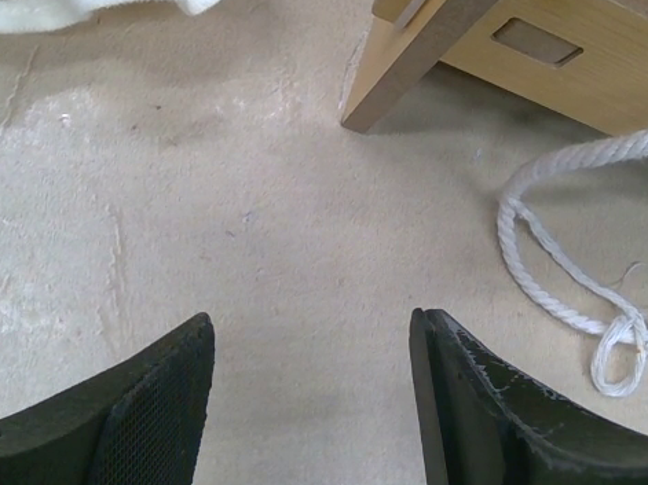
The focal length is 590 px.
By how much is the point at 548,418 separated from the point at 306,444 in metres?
0.128

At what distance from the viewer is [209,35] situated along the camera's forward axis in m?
0.207

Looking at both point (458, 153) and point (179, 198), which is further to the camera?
point (458, 153)

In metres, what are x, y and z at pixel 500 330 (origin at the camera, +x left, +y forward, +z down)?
(-0.066, 0.218, 0.033)

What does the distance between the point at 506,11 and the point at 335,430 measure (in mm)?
140

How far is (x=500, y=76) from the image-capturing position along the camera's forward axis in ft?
0.551

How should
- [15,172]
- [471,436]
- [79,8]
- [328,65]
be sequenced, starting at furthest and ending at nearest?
[328,65], [15,172], [79,8], [471,436]

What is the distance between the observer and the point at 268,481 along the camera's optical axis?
19.3 cm

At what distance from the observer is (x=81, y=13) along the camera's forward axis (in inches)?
5.84

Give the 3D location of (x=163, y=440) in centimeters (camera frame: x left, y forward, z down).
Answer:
(2.8, 10.6, 3.5)

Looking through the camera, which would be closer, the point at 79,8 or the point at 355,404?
the point at 79,8

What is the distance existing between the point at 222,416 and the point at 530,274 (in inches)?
4.86

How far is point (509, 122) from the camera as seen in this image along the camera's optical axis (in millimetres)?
230

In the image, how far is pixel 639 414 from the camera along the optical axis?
0.227 metres

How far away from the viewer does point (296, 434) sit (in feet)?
0.646

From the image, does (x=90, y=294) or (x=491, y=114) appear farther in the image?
(x=491, y=114)

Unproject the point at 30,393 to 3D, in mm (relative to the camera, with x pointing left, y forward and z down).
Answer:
(87, 181, 45)

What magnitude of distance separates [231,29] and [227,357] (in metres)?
0.114

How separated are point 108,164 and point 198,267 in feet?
0.145

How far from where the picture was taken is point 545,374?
0.220m

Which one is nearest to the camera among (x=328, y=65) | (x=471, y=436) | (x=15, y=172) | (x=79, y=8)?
(x=471, y=436)

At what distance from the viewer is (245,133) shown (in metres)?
0.205

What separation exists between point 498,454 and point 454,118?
0.545 ft
